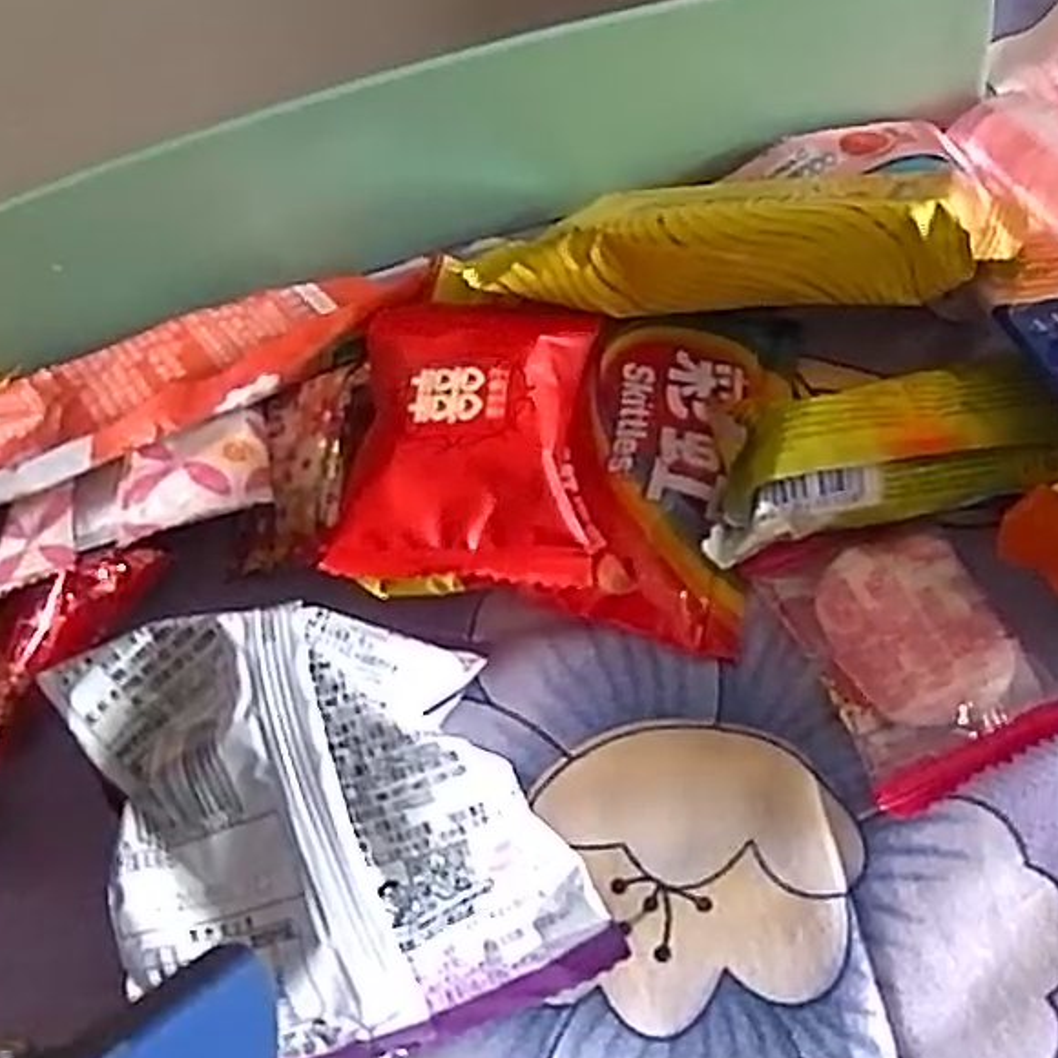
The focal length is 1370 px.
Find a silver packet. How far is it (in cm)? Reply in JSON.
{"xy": [331, 838], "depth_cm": 22.8}
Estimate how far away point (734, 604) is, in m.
0.28
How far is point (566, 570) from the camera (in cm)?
25.1
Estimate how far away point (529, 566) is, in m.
0.25
